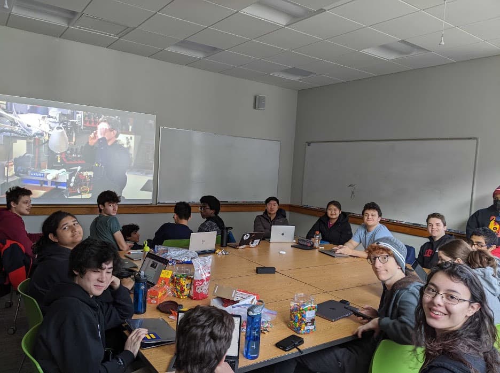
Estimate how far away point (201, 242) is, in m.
3.535
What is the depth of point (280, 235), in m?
4.430
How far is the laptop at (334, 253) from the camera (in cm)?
397.5
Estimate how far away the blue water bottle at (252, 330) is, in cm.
166.7
